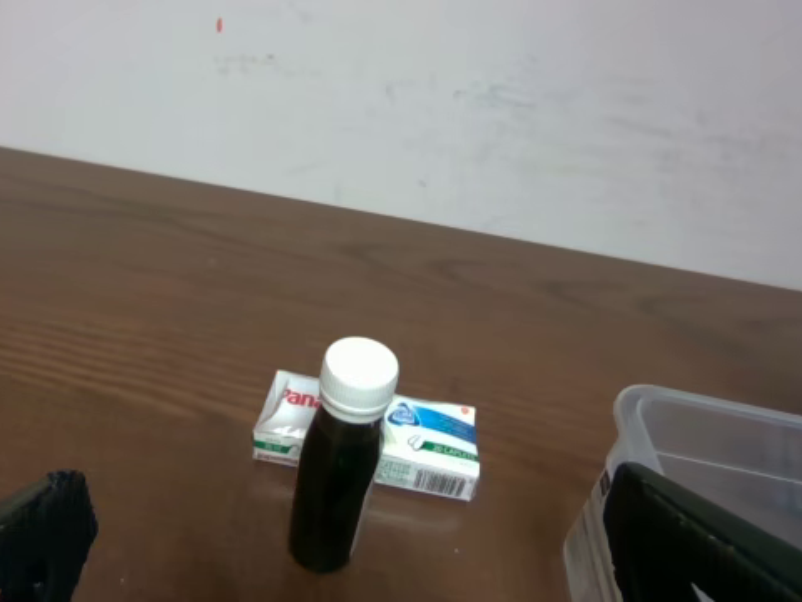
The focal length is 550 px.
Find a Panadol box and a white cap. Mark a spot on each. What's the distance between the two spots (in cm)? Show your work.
Panadol box: at (430, 460), depth ≈ 28.1 cm
White cap: at (360, 368), depth ≈ 20.9 cm
Offset in the image plane ≈ 6.9 cm
Depth offset = 28.1 - 20.9 = 7.2 cm
Straight-line distance = √(offset in the image plane² + depth offset²) = √(6.9² + 7.2²) = 10.0 cm
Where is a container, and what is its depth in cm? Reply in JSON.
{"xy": [769, 462], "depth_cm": 24.1}
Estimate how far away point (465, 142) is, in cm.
56.6
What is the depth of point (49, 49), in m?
0.577
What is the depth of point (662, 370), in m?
0.432
